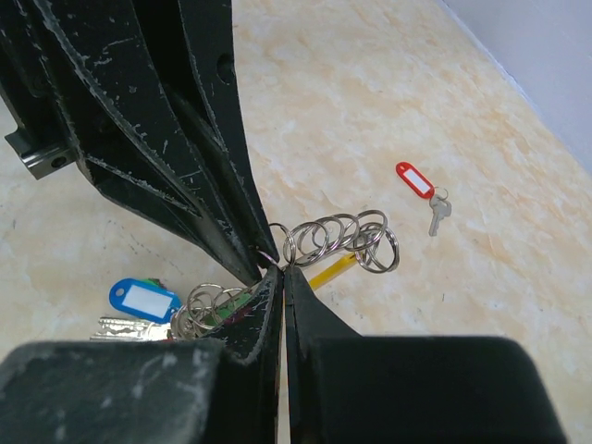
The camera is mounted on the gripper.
From where the picture was taken, the spot at [143, 143] is about 10.7 centimetres away.
The Euclidean distance from the blue tag at [143, 298] to the silver key at [121, 327] measures 2.4 centimetres.
The spot at [57, 183] and the spot at [434, 66] are 48.0 centimetres apart.
The spot at [262, 268] appears at a camera distance of 15.3 centimetres.
Of the blue tag at [143, 298] and the spot at [57, 183], the camera is farther from the spot at [57, 183].
As far as I can tell, the silver key at [121, 327] is 23.2 centimetres from the camera.
